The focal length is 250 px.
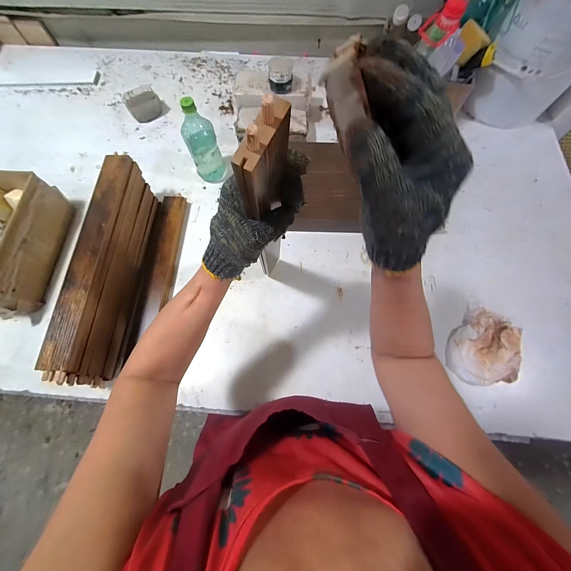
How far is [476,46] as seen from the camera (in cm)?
63.2

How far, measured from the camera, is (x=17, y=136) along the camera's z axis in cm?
79.4

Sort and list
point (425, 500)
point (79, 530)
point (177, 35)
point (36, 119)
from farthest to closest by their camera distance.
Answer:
1. point (177, 35)
2. point (36, 119)
3. point (425, 500)
4. point (79, 530)

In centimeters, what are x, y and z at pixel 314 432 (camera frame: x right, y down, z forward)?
(3.4, 16.8, 28.5)

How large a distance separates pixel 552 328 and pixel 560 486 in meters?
1.20

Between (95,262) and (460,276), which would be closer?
(95,262)

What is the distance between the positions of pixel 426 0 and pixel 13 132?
4.339 ft

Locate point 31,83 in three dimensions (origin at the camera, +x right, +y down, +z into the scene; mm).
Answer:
(-895, -711, 878)

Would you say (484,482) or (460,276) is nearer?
(484,482)

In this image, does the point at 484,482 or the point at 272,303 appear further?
the point at 272,303

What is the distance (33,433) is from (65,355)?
4.648 ft

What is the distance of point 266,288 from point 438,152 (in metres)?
0.49

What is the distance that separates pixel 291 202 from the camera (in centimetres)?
25.9

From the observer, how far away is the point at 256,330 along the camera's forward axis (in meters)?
0.58

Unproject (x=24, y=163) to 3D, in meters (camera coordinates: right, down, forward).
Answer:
(-0.777, -0.363, 0.741)

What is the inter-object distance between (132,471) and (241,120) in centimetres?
81.4

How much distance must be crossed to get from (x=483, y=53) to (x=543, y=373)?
0.80m

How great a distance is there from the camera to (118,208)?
52.7 cm

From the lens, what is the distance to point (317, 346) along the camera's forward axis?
572mm

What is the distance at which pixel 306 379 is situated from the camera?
53.9 centimetres

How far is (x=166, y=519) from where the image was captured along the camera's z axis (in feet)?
0.62

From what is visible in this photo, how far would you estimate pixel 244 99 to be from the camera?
72.4cm

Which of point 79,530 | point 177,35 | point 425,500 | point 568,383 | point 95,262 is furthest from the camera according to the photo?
point 177,35
